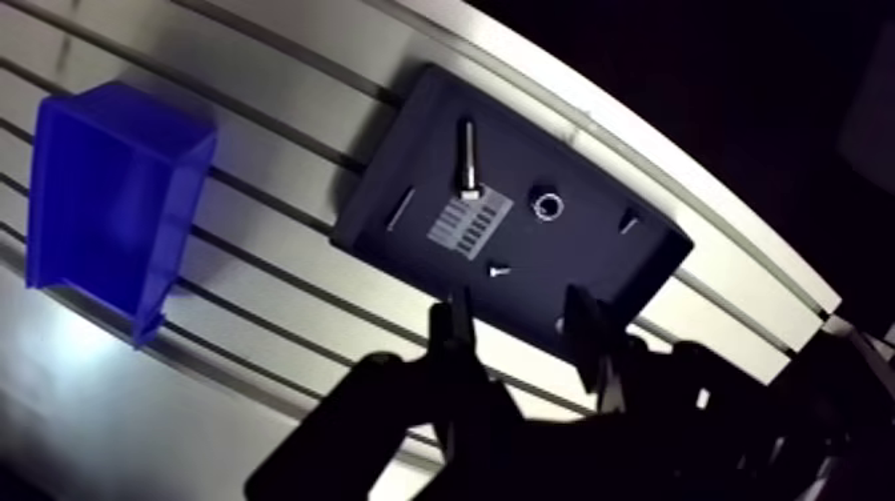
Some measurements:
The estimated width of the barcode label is 3.6 centimetres.
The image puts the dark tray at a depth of 34.3 centimetres.
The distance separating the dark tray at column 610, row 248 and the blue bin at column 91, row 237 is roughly 39.7 centimetres.
